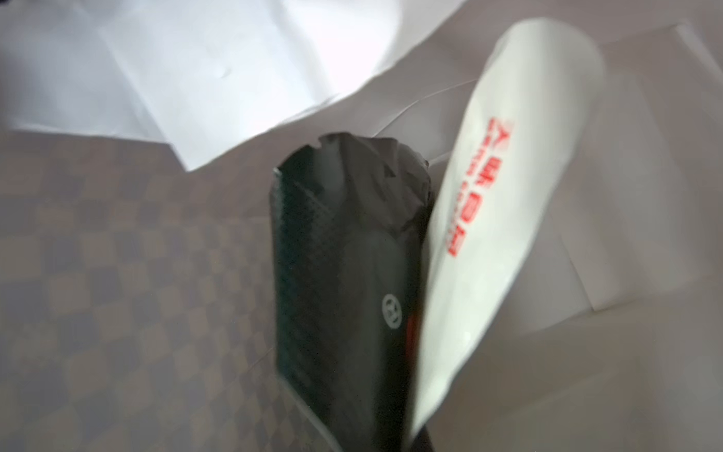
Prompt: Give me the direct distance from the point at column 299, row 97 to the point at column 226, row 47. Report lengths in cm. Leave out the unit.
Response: 2

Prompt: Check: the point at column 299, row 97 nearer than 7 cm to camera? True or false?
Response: false

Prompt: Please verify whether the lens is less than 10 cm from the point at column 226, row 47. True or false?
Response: true

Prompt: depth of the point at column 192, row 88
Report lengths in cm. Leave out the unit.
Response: 9

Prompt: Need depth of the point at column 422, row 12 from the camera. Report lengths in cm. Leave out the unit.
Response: 7

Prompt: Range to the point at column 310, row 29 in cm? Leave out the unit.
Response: 8

